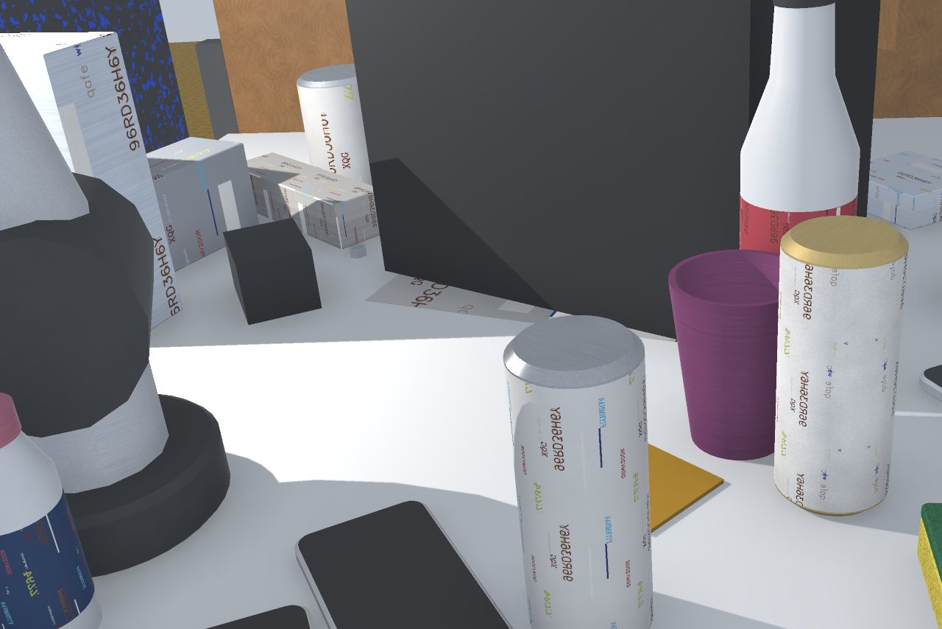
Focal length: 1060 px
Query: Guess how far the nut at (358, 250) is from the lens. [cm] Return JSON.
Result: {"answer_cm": 85.0}
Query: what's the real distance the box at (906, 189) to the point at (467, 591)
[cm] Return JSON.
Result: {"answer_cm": 51.1}
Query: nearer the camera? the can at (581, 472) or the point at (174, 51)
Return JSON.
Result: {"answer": "can at (581, 472)"}
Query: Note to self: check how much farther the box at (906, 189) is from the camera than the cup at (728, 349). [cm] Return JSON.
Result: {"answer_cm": 28.1}
